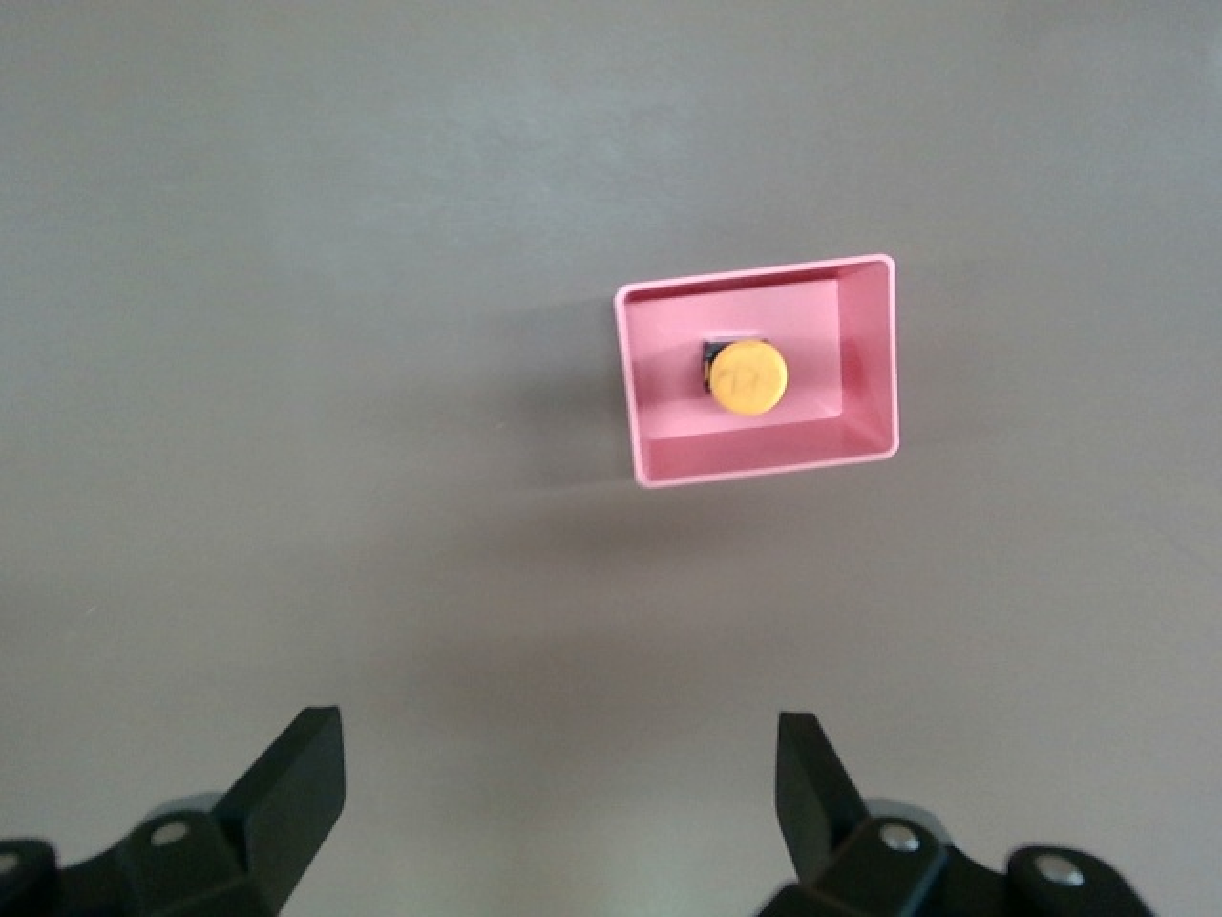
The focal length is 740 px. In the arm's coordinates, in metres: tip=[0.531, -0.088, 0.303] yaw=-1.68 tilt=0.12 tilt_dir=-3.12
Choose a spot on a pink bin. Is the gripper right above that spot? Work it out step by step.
Pink bin: at (764, 465)
Where the gripper would land: (585, 440)
Error right in the image ≈ 0.100 m
Error up in the image ≈ -0.002 m
Image right, in the arm's axes = (cos(yaw), sin(yaw)) = (cos(-1.68), sin(-1.68)) = (-0.109, -0.994)
Image up, in the arm's axes = (-sin(yaw), cos(yaw)) = (0.994, -0.109)
Move = error right * image right + error up * image up = 0.100 * (-0.109, -0.994) + (-0.002) * (0.994, -0.109) = (-0.013, -0.099) m
Goal = tip + move = (0.531, -0.088) + (-0.013, -0.099) = (0.518, -0.187) m
Distance to move = sqrt((-0.013)^2 + (-0.099)^2) = 0.100 m
Lined up (within 0.02 m)? 0.100 >= 0.02, so no
